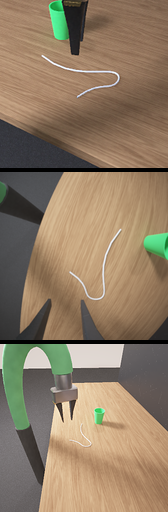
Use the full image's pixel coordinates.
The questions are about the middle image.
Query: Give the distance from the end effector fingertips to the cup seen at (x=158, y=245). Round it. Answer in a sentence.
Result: The separation between the fingertips and the cup seen at (x=158, y=245) measures 23 centimetres.
